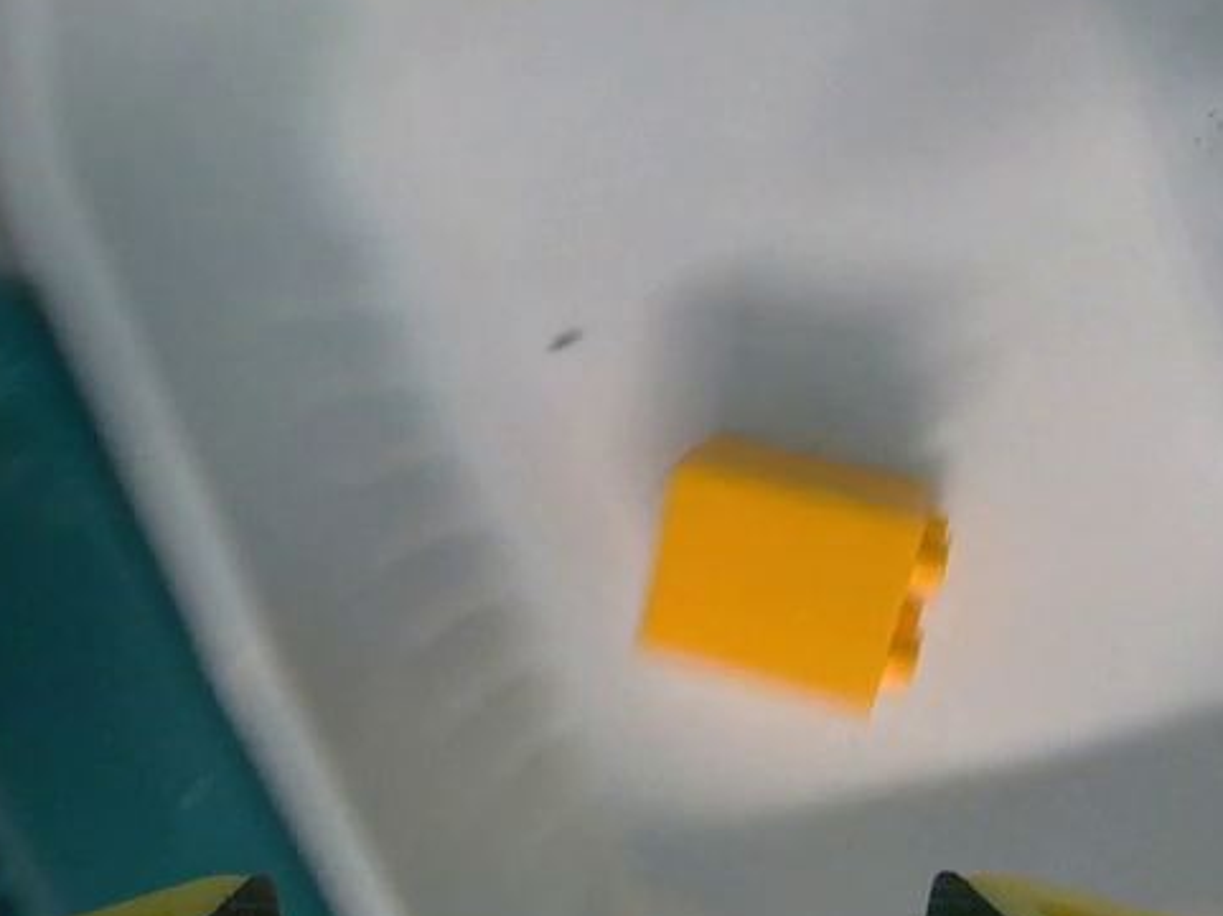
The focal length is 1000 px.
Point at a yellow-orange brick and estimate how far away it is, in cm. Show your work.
Pixel: (786, 601)
Edge pixels: (659, 540), (926, 602)
Apparent size = sqrt((926 - 659)^2 + (602 - 540)^2) = 274 px
Real size ≈ 4.2 cm
Distance = focal length * real size / apparent size = 1000 * 4.2 / 274 = 15.3 cm
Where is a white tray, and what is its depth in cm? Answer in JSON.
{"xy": [380, 316], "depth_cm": 18.8}
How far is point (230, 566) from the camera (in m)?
0.147
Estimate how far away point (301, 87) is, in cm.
17.3
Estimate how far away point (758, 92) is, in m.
0.166
